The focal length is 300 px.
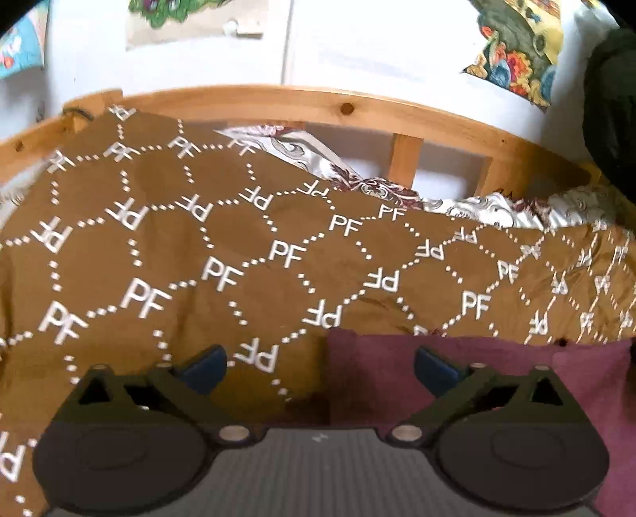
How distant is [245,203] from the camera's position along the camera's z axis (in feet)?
0.988

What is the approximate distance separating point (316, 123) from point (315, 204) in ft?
0.567

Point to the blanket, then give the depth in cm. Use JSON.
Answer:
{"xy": [238, 246], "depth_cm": 27.3}

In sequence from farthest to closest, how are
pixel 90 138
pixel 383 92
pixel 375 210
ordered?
pixel 383 92, pixel 375 210, pixel 90 138

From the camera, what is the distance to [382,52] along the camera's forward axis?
0.384 metres

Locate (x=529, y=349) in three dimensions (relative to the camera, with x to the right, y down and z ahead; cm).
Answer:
(21.7, 7.6, 24.7)

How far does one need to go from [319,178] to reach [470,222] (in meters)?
0.212

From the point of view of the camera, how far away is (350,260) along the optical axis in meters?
0.302

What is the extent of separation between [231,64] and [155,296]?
40.8cm

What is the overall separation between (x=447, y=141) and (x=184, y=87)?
45.6cm

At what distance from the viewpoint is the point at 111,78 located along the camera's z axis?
343 mm

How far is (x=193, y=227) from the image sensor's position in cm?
25.1

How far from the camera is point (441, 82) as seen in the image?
0.412 meters

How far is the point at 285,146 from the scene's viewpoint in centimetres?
39.0

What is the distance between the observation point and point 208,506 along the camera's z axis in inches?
1.42

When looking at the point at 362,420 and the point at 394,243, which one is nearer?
the point at 362,420

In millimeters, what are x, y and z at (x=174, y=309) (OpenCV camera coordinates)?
(-114, 25, 208)

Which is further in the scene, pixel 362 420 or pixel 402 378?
pixel 402 378
